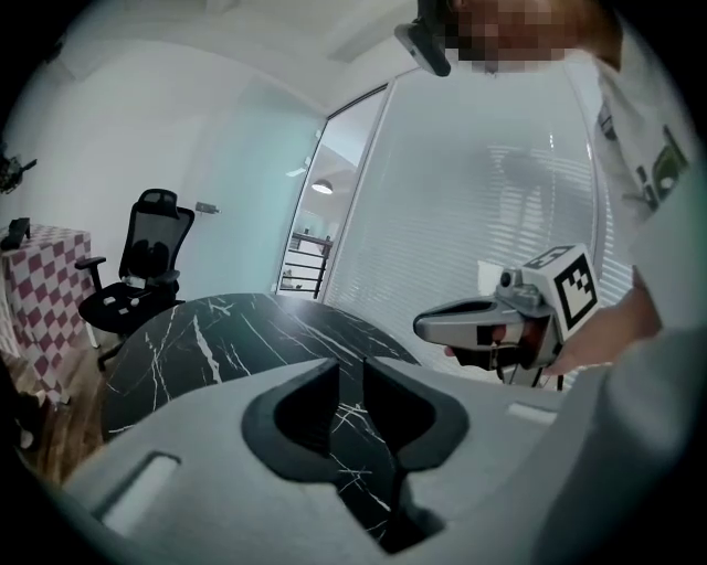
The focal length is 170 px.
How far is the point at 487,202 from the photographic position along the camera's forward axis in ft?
1.542

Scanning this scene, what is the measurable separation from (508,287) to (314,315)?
23.80 inches

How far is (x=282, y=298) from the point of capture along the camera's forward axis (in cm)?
68.3

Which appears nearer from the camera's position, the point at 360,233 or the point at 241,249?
the point at 360,233

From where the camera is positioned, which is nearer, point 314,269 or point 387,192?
point 387,192

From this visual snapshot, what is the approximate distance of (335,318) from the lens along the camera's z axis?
667 millimetres

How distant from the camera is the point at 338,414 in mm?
266

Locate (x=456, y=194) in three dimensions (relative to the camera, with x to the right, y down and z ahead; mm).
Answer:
(404, -333, 550)

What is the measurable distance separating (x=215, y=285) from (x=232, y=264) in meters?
0.262

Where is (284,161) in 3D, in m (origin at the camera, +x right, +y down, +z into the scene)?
(-0.673, -1.157, 1.364)

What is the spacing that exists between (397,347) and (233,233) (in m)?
1.599

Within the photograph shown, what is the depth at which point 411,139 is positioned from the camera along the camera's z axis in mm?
696

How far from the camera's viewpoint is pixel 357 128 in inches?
59.10

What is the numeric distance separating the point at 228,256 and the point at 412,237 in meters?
1.565

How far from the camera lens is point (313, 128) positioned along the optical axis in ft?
4.557

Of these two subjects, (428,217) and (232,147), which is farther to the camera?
(232,147)

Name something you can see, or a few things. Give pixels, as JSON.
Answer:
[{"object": "black office chair", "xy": [149, 254]}, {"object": "checkered table", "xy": [43, 276]}]

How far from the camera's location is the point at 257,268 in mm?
1576
